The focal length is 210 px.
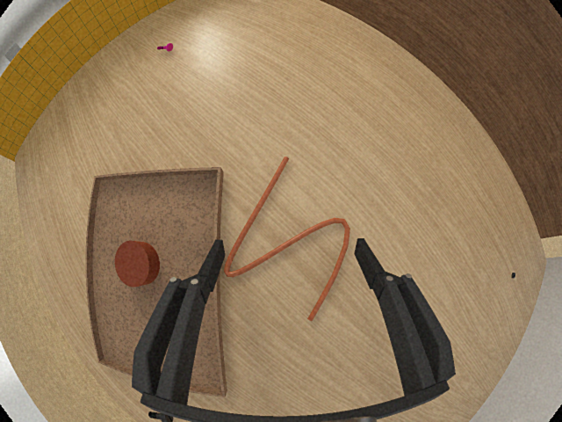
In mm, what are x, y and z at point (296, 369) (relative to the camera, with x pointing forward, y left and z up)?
(174, -16, -162)

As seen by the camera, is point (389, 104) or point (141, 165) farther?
point (389, 104)

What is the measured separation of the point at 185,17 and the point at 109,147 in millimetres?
309

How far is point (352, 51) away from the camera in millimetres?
255

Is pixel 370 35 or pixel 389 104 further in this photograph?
pixel 370 35

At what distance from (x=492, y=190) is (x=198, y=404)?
519 millimetres

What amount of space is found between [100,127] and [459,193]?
52.1 centimetres

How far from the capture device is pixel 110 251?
0.598 feet

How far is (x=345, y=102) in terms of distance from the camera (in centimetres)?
23.2

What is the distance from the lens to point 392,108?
9.30 inches

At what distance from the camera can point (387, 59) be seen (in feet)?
0.849

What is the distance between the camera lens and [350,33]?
26.7 centimetres

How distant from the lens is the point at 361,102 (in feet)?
0.768

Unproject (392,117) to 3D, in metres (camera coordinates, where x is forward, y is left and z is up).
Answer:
(0.233, -0.146, 0.123)

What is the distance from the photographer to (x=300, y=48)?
9.81 inches

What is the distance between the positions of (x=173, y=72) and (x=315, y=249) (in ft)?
0.996

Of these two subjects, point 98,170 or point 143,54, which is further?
point 143,54

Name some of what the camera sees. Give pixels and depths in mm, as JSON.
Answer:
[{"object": "tray", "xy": [180, 248], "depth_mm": 189}, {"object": "bolt", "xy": [161, 416], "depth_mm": 135}, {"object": "cap", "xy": [136, 263], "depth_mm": 163}]
